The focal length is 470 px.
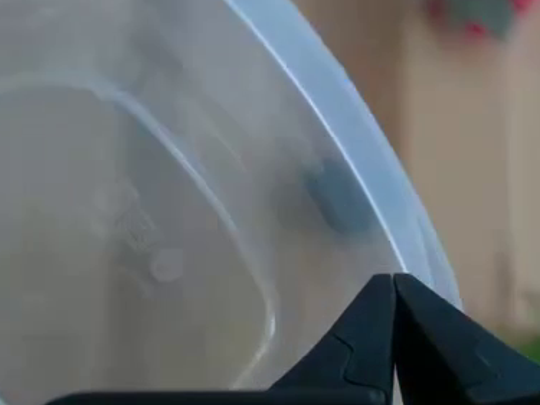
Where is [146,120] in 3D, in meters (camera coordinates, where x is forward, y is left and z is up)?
(0.135, 0.033, 0.022)

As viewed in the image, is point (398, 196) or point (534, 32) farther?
point (534, 32)

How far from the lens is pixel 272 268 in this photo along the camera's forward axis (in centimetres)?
13.6

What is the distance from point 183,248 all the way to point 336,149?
5.2 centimetres

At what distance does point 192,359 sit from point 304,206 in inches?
2.05

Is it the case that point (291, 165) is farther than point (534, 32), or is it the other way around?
point (534, 32)

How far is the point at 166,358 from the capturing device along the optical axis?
0.128 metres

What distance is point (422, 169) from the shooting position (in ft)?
0.482

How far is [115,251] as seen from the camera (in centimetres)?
12.9

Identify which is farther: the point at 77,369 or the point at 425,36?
the point at 425,36

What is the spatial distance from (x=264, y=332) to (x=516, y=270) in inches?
3.52

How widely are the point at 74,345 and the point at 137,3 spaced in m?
0.091

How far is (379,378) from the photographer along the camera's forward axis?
0.059m

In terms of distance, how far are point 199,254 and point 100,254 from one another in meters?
0.024

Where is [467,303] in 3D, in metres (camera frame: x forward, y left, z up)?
(0.146, -0.065, -0.034)

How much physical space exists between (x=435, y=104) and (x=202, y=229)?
8.5 cm

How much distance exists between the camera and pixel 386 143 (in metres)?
0.139

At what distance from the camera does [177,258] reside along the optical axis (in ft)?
0.433

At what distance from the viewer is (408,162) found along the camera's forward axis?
0.480ft

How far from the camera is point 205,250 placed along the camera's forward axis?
0.134 meters

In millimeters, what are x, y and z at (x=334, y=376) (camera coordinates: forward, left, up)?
(60, -8, -23)
